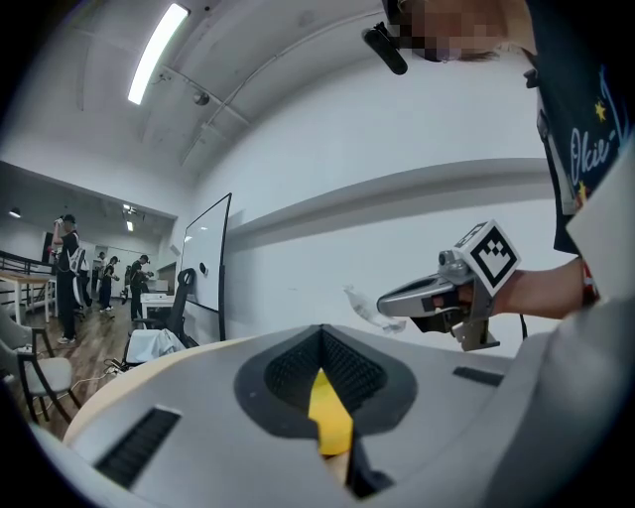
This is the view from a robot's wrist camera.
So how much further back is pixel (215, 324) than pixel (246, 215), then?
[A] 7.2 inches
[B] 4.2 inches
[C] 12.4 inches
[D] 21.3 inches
C

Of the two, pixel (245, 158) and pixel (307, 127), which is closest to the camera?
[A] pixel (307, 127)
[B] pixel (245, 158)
A

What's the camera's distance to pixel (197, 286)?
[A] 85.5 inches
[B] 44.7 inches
B

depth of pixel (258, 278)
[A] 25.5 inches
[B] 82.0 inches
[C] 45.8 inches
C

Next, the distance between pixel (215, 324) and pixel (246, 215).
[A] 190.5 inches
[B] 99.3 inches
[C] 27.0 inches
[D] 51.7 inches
D

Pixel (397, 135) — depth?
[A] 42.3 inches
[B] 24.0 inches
B

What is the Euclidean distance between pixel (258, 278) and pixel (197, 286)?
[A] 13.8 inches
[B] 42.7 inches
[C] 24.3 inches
C

